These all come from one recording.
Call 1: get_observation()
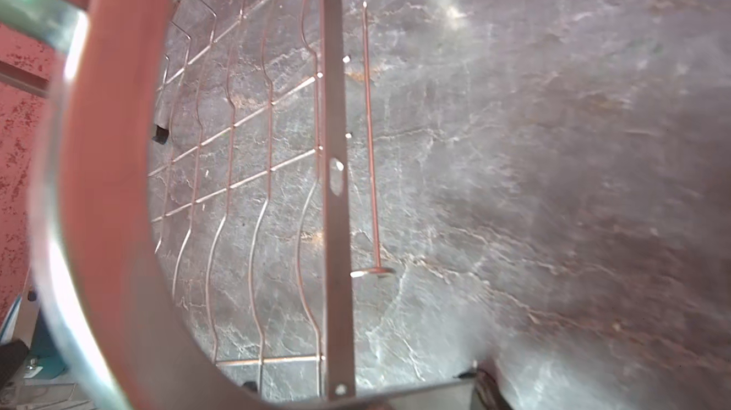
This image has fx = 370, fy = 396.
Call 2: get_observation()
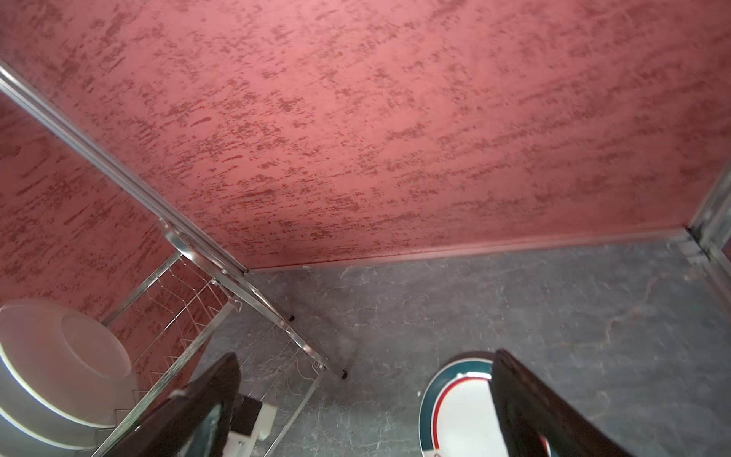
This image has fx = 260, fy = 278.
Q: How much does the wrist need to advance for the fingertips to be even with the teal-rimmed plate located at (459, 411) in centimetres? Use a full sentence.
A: Depth-wise, along the approach, the teal-rimmed plate located at (459, 411) lies in front of the fingers by 18.5 centimeters.
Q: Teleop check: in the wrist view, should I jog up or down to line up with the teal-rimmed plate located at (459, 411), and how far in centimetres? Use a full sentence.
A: The up/down offset of the teal-rimmed plate located at (459, 411) from the tool axis, in the end effector's frame, is 36.6 centimeters down.
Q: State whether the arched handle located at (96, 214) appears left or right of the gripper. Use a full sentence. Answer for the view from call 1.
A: To bring the tool in line with the arched handle located at (96, 214), nudge it left.
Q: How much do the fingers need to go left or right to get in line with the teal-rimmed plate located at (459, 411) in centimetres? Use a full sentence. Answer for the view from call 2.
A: The side offset from the fingertips to the teal-rimmed plate located at (459, 411) works out to 16.5 centimeters to the right.
